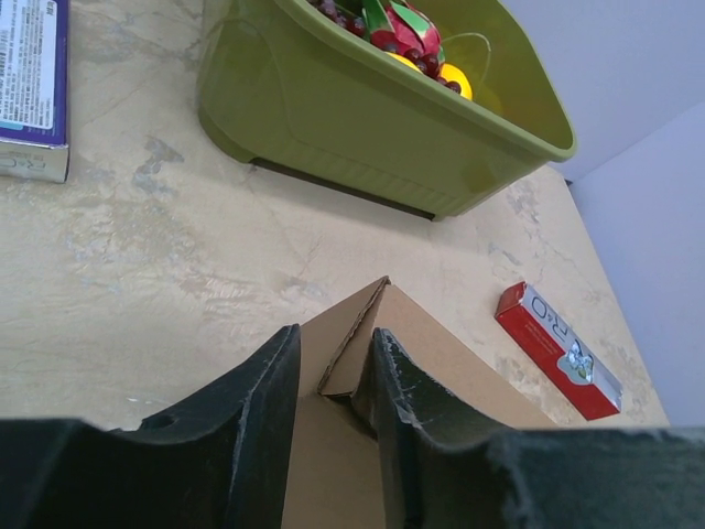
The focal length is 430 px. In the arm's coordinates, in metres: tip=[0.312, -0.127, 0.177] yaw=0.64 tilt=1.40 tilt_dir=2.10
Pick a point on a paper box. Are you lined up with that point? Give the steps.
Paper box: pixel (334, 489)
Where the gripper would land if it went straight down: (317, 350)
Error right in the image ≈ 0.021 m
Error up in the image ≈ -0.044 m
Image right, in the arm's axes = (cos(yaw), sin(yaw)) = (cos(0.64), sin(0.64)) = (0.802, 0.597)
Image up, in the arm's axes = (-sin(yaw), cos(yaw)) = (-0.597, 0.802)
Move = error right · image right + error up · image up = 0.021 · (0.802, 0.597) + (-0.044) · (-0.597, 0.802) = (0.043, -0.023) m
Target = tip + move = (0.312, -0.127) + (0.043, -0.023) = (0.355, -0.150) m
Distance to move = √(0.043² + (-0.023)²) = 0.049 m
Lined up (within 0.02 m)? 0.049 ≥ 0.02, so no
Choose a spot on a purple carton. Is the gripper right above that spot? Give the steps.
Purple carton: pixel (33, 24)
Where the gripper would land if it went straight down: (317, 350)
Error right in the image ≈ -0.166 m
Error up in the image ≈ 0.241 m
Image right, in the arm's axes = (cos(yaw), sin(yaw)) = (cos(0.64), sin(0.64)) = (0.802, 0.597)
Image up, in the arm's axes = (-sin(yaw), cos(yaw)) = (-0.597, 0.802)
Move = error right · image right + error up · image up = -0.166 · (0.802, 0.597) + 0.241 · (-0.597, 0.802) = (-0.277, 0.094) m
Target = tip + move = (0.312, -0.127) + (-0.277, 0.094) = (0.035, -0.033) m
Distance to move = √((-0.277)² + 0.094²) = 0.293 m
Lined up (within 0.02 m)? 0.293 ≥ 0.02, so no
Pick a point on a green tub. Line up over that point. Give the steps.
Green tub: pixel (297, 94)
Where the gripper would land if it went straight down: (317, 350)
Error right in the image ≈ 0.007 m (measured in the arm's xy plane; from this camera angle, the point appears left of the landing spot)
Error up in the image ≈ 0.220 m
Image right, in the arm's axes = (cos(yaw), sin(yaw)) = (cos(0.64), sin(0.64)) = (0.802, 0.597)
Image up, in the arm's axes = (-sin(yaw), cos(yaw)) = (-0.597, 0.802)
Move = error right · image right + error up · image up = 0.007 · (0.802, 0.597) + 0.220 · (-0.597, 0.802) = (-0.126, 0.181) m
Target = tip + move = (0.312, -0.127) + (-0.126, 0.181) = (0.186, 0.054) m
Distance to move = √((-0.126)² + 0.181²) = 0.221 m
Lined up already (within 0.02 m)? 0.221 ≥ 0.02, so no
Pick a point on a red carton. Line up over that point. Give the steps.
Red carton: pixel (530, 320)
Where the gripper would land if it went straight down: (317, 350)
Error right in the image ≈ 0.347 m
Error up in the image ≈ 0.142 m
Image right, in the arm's axes = (cos(yaw), sin(yaw)) = (cos(0.64), sin(0.64)) = (0.802, 0.597)
Image up, in the arm's axes = (-sin(yaw), cos(yaw)) = (-0.597, 0.802)
Move = error right · image right + error up · image up = 0.347 · (0.802, 0.597) + 0.142 · (-0.597, 0.802) = (0.194, 0.321) m
Target = tip + move = (0.312, -0.127) + (0.194, 0.321) = (0.506, 0.194) m
Distance to move = √(0.194² + 0.321²) = 0.375 m
Lined up already (within 0.02 m)? 0.375 ≥ 0.02, so no
